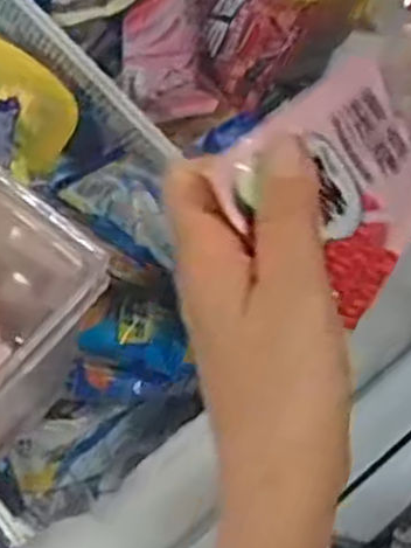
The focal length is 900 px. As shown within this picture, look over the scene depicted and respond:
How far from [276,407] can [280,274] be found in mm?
43

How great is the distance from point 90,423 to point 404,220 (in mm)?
306

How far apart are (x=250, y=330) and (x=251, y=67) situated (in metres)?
0.475

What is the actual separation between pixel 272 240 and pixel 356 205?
0.062 m

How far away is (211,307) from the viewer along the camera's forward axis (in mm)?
286

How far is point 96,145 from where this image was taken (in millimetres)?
720

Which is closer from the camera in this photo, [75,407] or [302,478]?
[302,478]

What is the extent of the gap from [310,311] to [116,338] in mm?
335

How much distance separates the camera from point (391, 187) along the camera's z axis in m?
0.356

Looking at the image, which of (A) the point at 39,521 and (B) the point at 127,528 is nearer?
(B) the point at 127,528

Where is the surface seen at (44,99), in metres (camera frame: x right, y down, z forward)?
(-0.125, -0.134, 0.704)

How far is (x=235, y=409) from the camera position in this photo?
0.886ft

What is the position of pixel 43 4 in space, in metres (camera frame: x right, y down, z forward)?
(-0.128, -0.212, 0.723)

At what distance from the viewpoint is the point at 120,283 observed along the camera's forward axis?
61.5 cm

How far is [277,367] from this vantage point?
0.889ft

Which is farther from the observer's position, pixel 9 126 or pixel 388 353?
pixel 9 126

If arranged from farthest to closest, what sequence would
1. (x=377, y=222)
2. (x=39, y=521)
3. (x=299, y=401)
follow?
(x=39, y=521), (x=377, y=222), (x=299, y=401)

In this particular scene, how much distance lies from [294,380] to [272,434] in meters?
0.017

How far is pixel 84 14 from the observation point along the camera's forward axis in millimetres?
715

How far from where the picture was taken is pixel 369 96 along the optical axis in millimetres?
370

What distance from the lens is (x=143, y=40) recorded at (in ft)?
2.335

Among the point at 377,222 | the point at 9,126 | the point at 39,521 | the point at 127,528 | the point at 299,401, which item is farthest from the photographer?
the point at 9,126

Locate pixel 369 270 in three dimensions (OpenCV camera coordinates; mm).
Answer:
(59, -1, 332)
